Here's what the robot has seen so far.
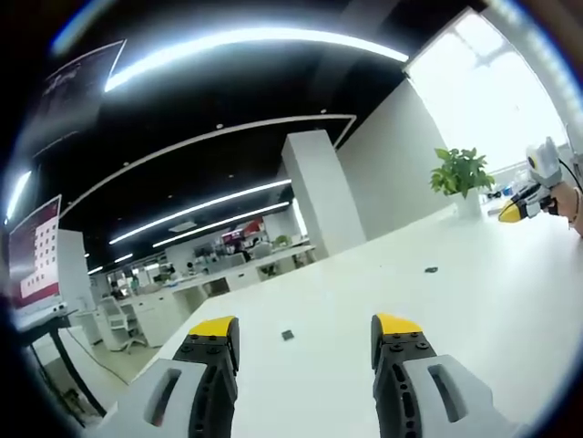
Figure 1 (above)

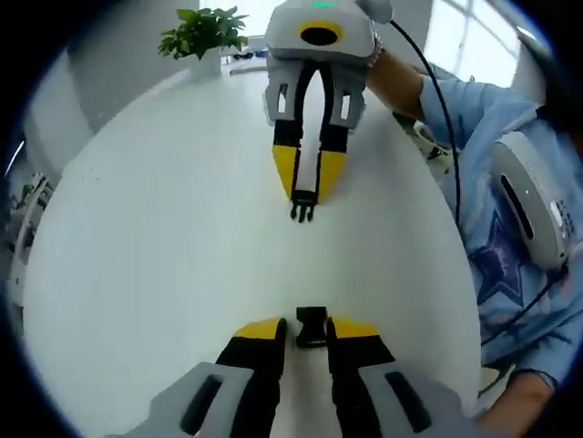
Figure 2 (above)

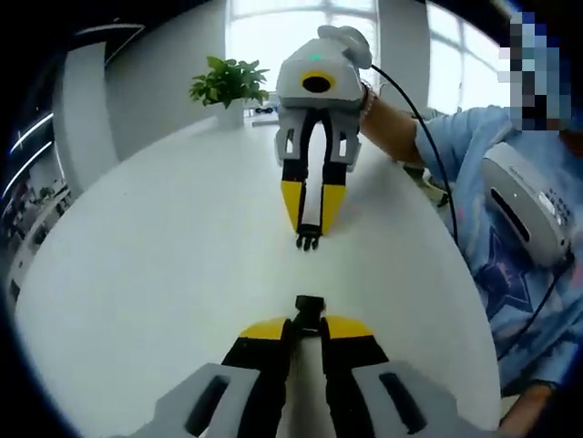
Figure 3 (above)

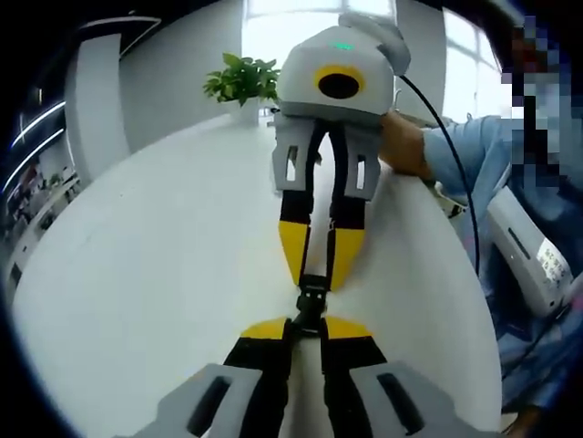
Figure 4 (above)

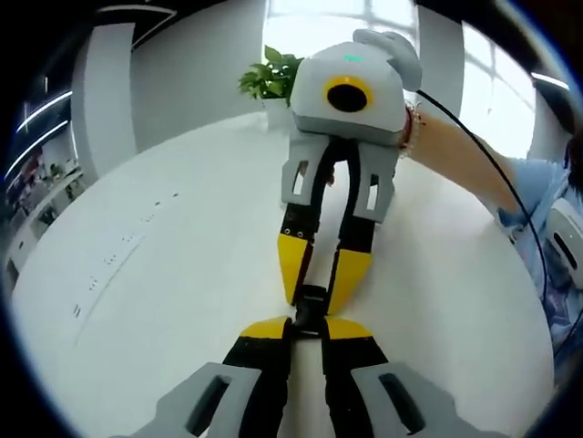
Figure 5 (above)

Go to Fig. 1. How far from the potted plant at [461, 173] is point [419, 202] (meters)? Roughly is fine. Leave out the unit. 1.7
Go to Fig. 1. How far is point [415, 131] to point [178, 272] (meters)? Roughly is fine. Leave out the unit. 5.6
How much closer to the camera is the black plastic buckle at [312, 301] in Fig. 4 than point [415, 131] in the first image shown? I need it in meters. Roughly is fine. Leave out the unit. 1.7
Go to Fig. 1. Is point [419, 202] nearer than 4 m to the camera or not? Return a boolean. True
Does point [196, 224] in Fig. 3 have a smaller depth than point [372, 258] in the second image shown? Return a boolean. False
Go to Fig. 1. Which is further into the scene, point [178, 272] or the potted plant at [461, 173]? point [178, 272]
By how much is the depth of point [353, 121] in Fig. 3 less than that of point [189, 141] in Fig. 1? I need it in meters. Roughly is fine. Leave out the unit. 1.9
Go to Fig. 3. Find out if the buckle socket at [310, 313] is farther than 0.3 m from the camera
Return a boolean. False
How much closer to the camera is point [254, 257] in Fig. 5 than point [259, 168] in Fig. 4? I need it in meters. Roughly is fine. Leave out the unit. 0.2
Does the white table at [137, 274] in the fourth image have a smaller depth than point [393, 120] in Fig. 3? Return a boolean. True
